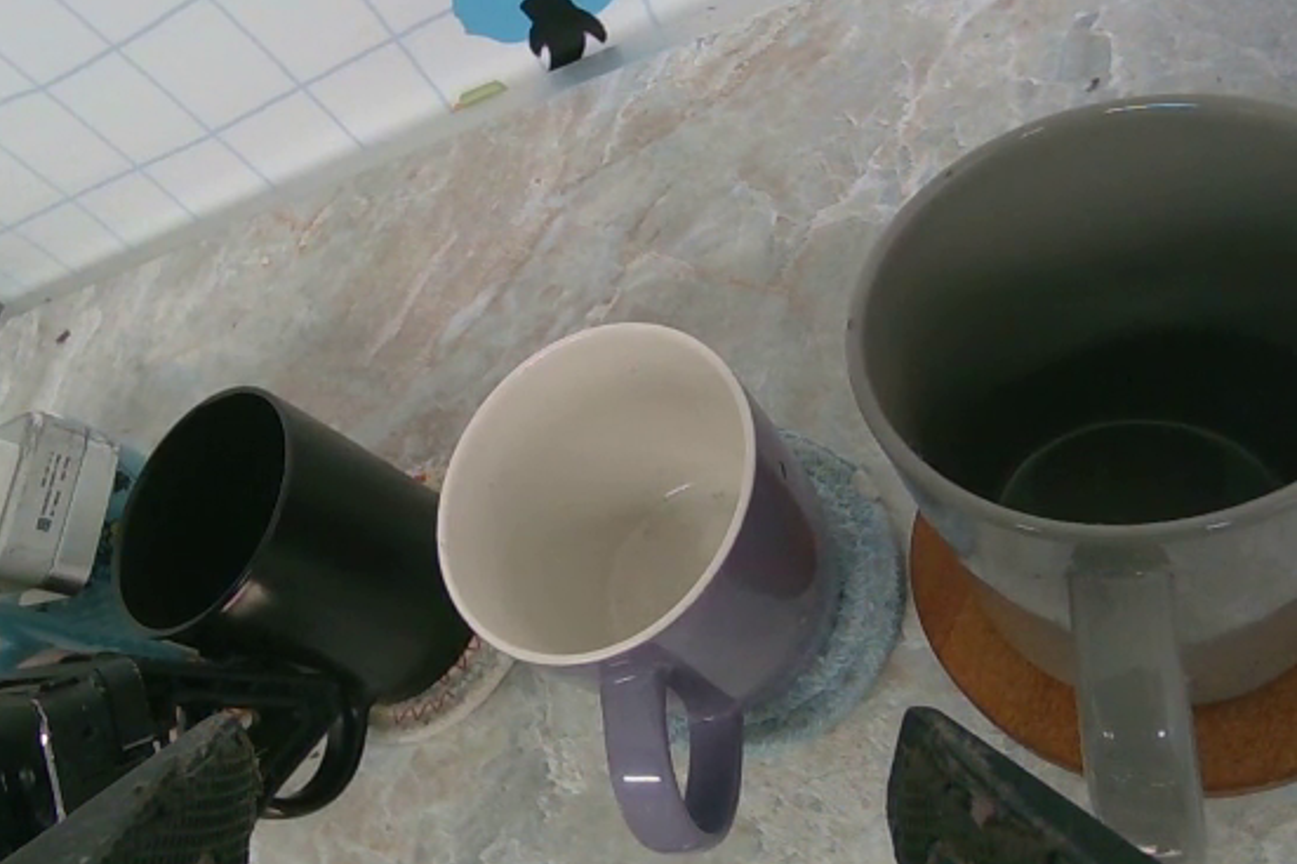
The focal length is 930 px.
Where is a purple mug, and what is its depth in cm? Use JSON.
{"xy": [634, 530], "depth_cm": 30.1}
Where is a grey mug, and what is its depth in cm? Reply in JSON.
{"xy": [1074, 323], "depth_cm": 19.6}
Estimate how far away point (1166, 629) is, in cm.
12.9
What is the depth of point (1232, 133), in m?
0.146
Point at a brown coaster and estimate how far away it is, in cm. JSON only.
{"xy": [1246, 752], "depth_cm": 19.8}
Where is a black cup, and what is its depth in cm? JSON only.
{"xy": [274, 542], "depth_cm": 25.8}
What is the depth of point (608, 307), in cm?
37.1
